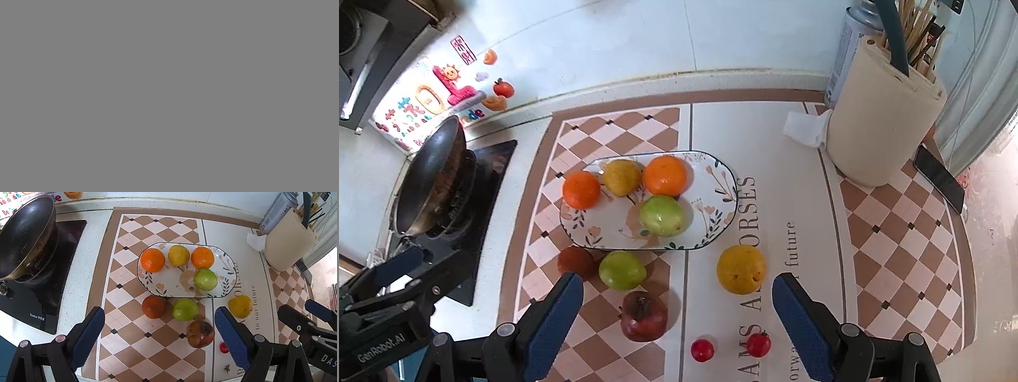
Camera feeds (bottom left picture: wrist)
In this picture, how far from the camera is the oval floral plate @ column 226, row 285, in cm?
The camera is 38.1 centimeters from the oval floral plate @ column 226, row 285.
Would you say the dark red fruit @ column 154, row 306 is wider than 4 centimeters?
yep
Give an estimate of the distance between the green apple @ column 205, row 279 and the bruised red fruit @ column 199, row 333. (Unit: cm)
My estimate is 13.0 centimeters.
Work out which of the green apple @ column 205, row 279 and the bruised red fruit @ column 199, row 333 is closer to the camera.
The bruised red fruit is closest.
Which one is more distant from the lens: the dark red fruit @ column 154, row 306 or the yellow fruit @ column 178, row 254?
I think the yellow fruit.
